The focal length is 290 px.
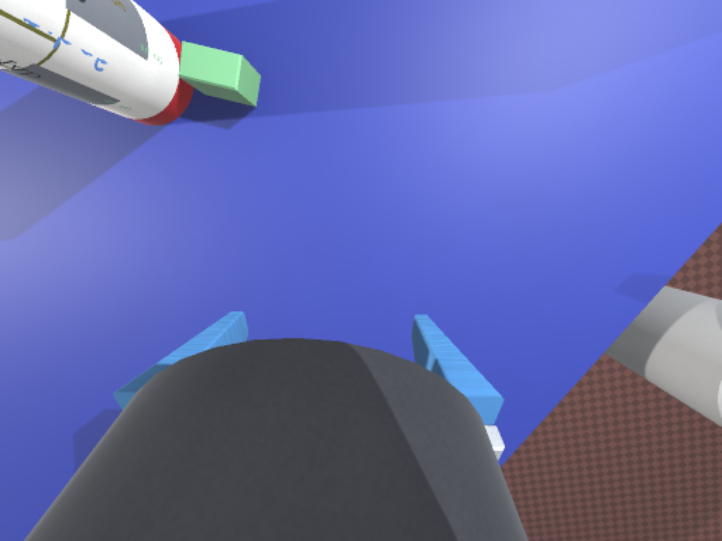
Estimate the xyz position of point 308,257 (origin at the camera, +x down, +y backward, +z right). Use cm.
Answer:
(-1.0, -22.0, -4.0)

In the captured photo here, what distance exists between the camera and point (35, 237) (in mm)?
234

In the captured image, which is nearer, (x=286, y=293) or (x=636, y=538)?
(x=286, y=293)

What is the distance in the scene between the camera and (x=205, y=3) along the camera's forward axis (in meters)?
0.193

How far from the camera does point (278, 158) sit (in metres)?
0.208

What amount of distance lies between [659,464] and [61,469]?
75.74 inches

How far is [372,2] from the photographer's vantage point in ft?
0.608

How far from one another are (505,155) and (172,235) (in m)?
0.248

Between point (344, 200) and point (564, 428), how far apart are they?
153.3cm

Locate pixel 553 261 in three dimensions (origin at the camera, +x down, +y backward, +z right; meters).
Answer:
(-0.006, -0.207, 0.136)

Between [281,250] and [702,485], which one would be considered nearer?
[281,250]

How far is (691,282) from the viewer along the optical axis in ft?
3.578

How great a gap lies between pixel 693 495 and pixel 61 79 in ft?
7.179

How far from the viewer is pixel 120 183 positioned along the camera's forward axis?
8.68 inches

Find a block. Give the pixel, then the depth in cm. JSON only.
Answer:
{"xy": [219, 73], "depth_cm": 17.3}

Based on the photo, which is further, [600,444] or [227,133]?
[600,444]

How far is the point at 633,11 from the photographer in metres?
0.176

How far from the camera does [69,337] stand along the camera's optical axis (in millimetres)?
249
